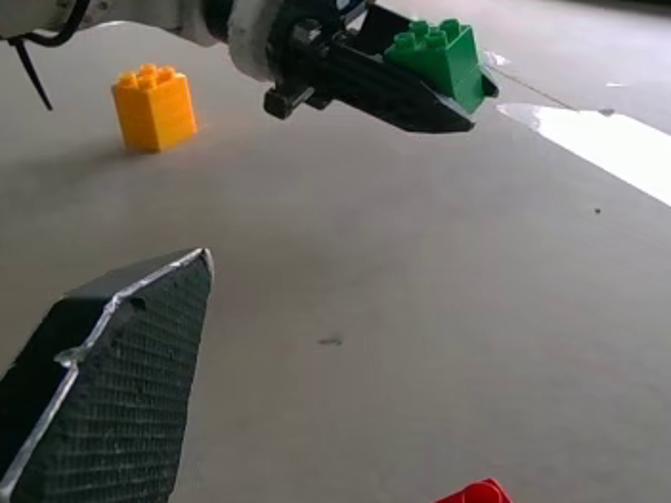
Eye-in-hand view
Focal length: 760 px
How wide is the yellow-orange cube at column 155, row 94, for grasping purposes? ~41 millimetres
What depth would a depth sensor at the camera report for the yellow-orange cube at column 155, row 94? ~424 millimetres
